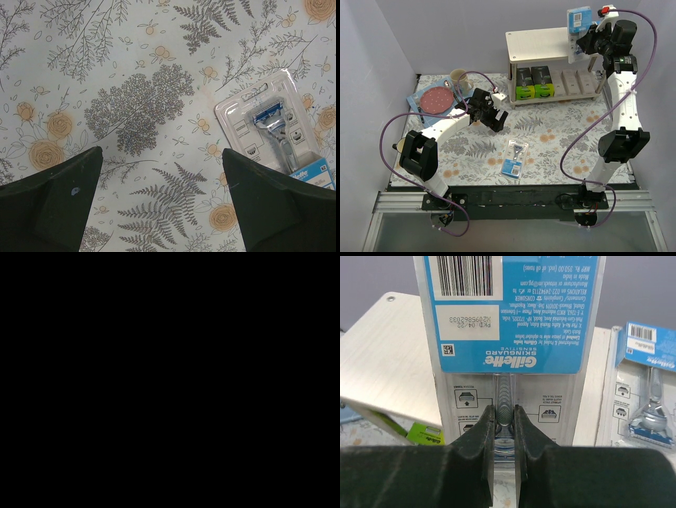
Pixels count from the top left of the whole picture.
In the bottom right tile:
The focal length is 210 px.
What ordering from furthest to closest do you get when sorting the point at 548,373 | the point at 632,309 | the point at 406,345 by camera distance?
the point at 632,309
the point at 406,345
the point at 548,373

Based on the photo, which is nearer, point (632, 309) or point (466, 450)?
point (466, 450)

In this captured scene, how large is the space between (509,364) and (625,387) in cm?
17.4

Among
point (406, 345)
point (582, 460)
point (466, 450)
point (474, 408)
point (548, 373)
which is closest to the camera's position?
point (582, 460)

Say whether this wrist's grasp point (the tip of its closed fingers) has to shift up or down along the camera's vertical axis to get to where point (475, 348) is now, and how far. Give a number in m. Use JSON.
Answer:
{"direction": "up", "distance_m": 0.041}

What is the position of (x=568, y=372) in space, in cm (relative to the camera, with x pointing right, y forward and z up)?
(3.9, 13.3, 0.8)

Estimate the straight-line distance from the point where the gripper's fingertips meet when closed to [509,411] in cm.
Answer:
0.2

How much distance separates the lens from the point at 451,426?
170 mm

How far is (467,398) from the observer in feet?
0.51

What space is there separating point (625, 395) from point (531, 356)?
0.16m

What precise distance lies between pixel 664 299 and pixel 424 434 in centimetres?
50.1

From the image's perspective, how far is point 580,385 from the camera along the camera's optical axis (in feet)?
0.48

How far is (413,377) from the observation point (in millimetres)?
255

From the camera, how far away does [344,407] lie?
61.8cm

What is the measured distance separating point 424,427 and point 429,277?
1.357ft

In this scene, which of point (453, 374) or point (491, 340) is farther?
point (453, 374)

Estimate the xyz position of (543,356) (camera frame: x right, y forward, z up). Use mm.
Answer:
(21, 127, 17)

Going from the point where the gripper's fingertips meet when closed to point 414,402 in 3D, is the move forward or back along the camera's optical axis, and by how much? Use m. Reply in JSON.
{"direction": "forward", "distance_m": 0.087}

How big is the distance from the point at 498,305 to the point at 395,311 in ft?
0.93

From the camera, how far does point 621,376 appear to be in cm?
24.6

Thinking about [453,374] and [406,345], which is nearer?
[453,374]

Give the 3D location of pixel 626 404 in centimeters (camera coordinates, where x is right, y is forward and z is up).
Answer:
(13.1, 22.7, -2.2)

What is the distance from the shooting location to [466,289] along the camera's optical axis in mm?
108

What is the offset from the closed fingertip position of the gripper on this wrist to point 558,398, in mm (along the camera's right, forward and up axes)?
(39, 3, 8)

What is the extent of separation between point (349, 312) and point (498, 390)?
80.3cm

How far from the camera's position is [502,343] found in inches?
4.87

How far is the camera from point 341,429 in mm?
586
